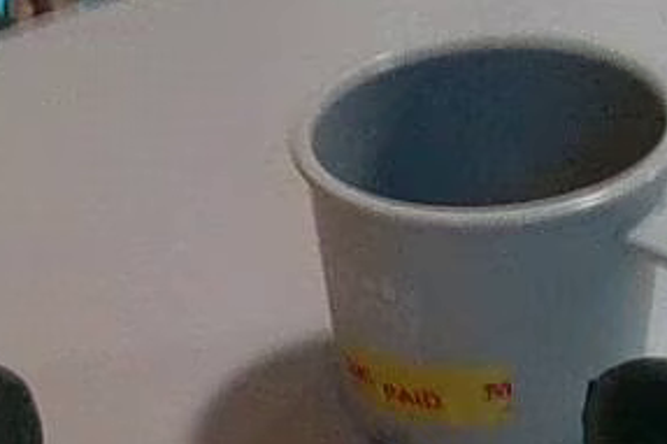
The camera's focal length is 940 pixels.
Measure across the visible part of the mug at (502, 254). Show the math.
True span ≈ 7.3 cm
Endpoints: (331, 318), (663, 196)
Span in the image = √((663 - 331)² + (318 - 196)²) = 354 px
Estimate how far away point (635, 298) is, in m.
0.19
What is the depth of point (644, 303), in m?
0.19
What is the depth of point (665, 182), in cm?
17.6
